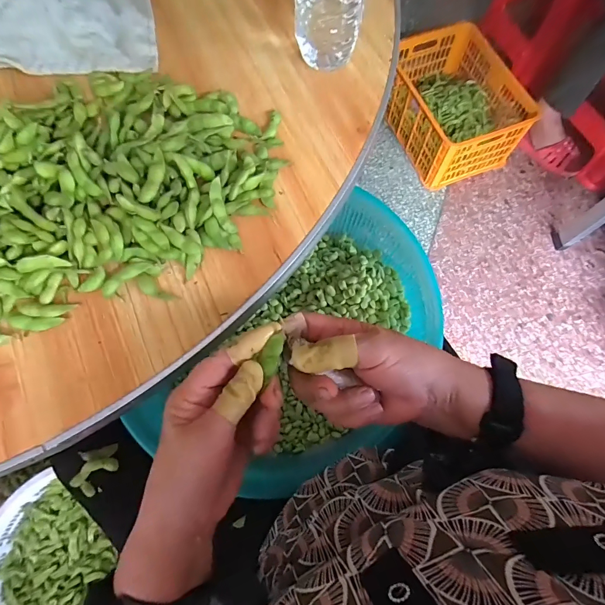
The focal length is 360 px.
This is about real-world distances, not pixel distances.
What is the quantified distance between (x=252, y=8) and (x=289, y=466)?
571 mm

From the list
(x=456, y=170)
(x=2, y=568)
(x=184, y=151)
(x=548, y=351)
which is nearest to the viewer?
(x=184, y=151)

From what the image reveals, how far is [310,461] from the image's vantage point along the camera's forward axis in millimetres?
466

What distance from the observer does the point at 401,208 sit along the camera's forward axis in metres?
1.226

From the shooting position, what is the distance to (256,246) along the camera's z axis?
34.0 centimetres

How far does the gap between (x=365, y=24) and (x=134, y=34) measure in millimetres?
270

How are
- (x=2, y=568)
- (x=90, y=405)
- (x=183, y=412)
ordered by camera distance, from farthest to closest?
1. (x=2, y=568)
2. (x=90, y=405)
3. (x=183, y=412)

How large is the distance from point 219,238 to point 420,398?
0.217 metres

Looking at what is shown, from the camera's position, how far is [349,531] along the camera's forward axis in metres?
0.254

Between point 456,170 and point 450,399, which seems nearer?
point 450,399

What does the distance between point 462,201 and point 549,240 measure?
0.987 feet

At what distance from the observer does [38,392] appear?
29.7cm

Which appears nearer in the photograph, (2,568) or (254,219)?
(254,219)

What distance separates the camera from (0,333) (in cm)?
31.1

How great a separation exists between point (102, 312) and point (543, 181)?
1.453 meters

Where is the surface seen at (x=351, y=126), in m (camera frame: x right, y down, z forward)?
(0.051, -0.185, 0.379)

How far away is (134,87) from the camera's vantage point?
15.48 inches

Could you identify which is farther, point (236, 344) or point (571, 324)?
point (571, 324)

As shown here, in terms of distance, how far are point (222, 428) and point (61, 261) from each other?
21.5 cm

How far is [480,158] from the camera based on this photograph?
1190 mm

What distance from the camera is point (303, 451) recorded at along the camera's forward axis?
484mm

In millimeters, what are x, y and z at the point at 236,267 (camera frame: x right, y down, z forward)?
(-61, -32, 332)

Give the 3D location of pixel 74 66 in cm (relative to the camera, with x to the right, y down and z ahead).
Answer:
(-26.1, -27.1, 41.3)
